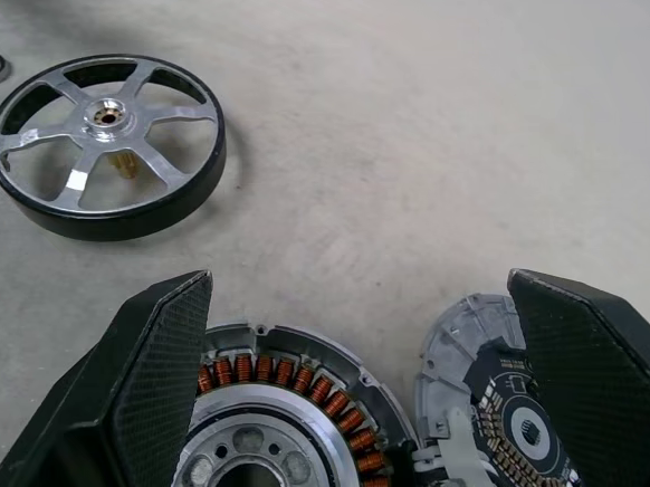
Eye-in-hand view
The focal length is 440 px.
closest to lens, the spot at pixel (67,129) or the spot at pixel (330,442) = The spot at pixel (330,442)
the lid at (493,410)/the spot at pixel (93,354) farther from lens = The lid at (493,410)
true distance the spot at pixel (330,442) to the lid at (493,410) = 5 cm
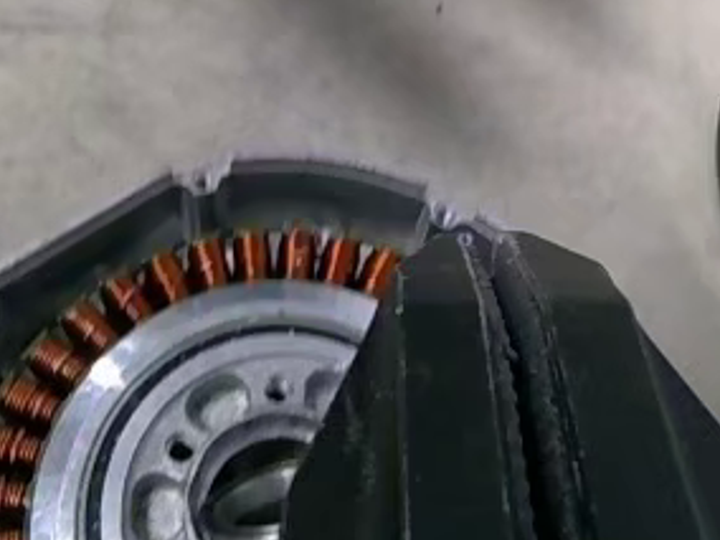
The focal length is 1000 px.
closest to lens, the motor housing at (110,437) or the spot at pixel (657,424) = The spot at pixel (657,424)
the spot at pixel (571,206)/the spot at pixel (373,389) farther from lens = The spot at pixel (571,206)
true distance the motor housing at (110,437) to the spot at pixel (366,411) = 6 cm
